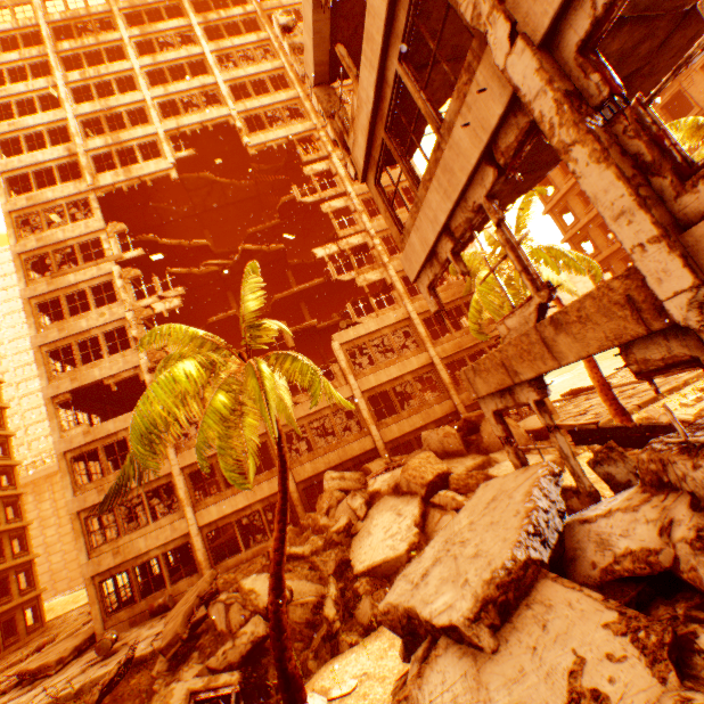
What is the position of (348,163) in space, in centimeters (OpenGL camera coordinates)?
(-11, 488, -940)

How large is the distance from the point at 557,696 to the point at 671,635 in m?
1.11

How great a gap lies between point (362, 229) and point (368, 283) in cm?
377

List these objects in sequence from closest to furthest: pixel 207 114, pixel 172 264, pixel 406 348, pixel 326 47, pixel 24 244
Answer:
pixel 326 47 < pixel 24 244 < pixel 207 114 < pixel 172 264 < pixel 406 348

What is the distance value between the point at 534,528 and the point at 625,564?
922 mm

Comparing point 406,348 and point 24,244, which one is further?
point 406,348

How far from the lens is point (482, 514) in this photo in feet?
18.7

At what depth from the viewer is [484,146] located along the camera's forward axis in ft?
15.9

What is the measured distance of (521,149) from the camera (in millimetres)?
4497

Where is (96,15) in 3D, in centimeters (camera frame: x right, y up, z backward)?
(-1880, 2474, -2643)

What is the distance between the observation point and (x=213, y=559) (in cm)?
1752

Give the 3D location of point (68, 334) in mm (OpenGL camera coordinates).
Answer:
(-15482, 969, -19762)

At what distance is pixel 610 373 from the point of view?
37153mm

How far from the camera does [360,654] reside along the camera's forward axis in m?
7.65

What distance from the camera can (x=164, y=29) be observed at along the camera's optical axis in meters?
26.5

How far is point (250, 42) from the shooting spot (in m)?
26.8

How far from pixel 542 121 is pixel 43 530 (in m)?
77.6

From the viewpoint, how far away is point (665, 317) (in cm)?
349

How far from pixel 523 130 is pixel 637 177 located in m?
1.53

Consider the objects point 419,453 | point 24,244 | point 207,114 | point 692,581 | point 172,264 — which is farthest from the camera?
point 172,264

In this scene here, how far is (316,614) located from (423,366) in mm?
13942

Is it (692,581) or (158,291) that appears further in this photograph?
(158,291)

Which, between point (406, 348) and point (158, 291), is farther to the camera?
point (406, 348)
